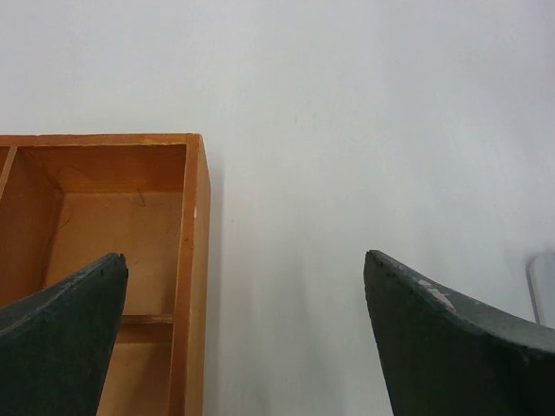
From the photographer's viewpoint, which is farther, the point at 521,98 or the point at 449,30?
the point at 449,30

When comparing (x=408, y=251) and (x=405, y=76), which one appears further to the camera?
(x=405, y=76)

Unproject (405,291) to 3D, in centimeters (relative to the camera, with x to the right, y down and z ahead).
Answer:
(3.4, 2.2, 11.3)

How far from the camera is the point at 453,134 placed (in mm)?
262

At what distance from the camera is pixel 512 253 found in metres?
0.22

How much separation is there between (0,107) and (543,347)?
31.1 centimetres

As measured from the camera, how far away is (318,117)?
264mm

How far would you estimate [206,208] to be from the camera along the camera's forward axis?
0.21m

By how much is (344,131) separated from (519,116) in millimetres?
114

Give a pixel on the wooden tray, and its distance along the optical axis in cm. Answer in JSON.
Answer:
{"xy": [195, 220], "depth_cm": 17.3}

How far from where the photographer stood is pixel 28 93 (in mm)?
266

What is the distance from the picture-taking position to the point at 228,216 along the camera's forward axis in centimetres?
22.7

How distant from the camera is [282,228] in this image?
224 millimetres

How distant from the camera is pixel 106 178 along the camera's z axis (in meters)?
0.21

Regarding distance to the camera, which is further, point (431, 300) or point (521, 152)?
point (521, 152)

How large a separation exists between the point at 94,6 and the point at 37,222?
0.676 feet

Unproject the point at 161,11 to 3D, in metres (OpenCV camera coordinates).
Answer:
(-0.091, -0.154, 0.313)
